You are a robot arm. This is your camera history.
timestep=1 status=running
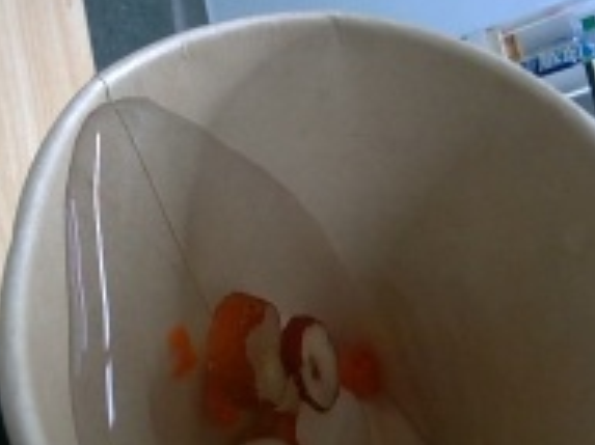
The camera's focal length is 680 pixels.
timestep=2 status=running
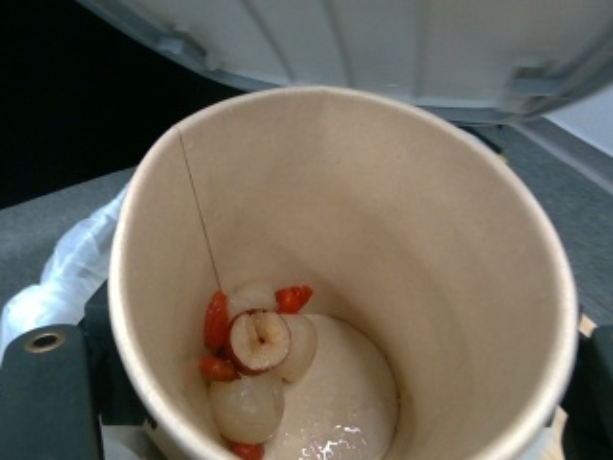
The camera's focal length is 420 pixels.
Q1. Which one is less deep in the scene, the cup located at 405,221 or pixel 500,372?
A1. Pixel 500,372.

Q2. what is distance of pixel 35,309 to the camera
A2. 15.8 centimetres.

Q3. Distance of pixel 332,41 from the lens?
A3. 17.3 centimetres.

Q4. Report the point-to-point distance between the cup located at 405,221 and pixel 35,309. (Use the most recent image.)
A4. 14.6 centimetres.

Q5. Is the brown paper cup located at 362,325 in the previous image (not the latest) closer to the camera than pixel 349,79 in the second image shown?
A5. Yep.

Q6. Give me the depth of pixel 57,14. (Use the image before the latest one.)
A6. 50.1 centimetres.

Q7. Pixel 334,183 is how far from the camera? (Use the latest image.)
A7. 12.5 centimetres.

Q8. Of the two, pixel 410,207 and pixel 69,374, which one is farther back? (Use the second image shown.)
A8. Pixel 410,207.

